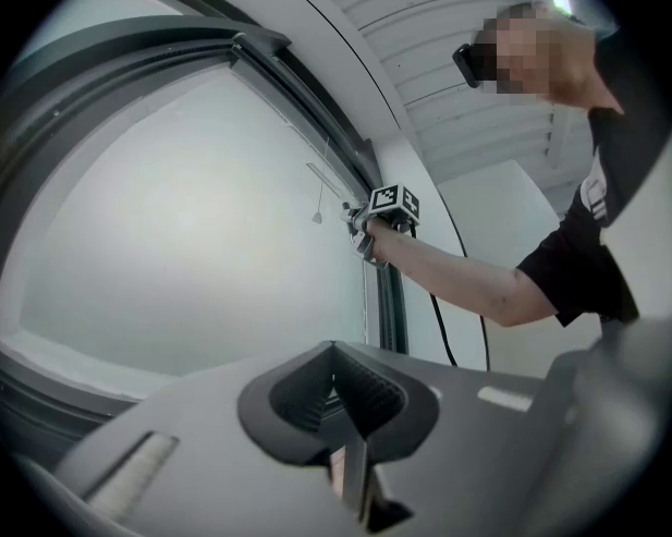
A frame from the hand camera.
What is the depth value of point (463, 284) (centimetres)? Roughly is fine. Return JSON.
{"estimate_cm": 22}
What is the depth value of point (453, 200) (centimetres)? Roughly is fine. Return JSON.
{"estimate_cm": 58}
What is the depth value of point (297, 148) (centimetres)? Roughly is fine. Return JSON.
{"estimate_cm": 45}
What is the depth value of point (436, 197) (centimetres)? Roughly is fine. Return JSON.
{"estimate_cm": 63}
